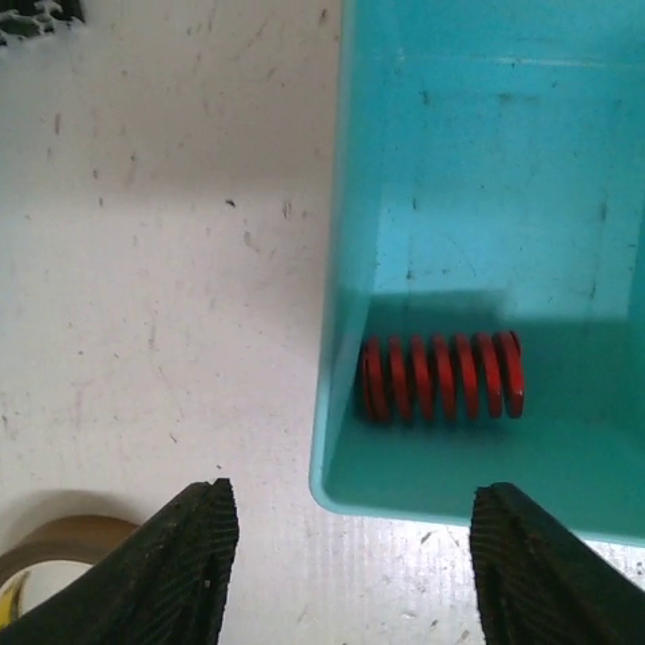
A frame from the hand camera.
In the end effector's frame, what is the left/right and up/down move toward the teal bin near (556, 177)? right by 68 mm, up by 41 mm
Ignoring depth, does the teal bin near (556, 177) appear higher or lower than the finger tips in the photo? higher
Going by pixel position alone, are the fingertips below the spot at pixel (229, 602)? no
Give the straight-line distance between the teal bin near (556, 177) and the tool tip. about 140 mm
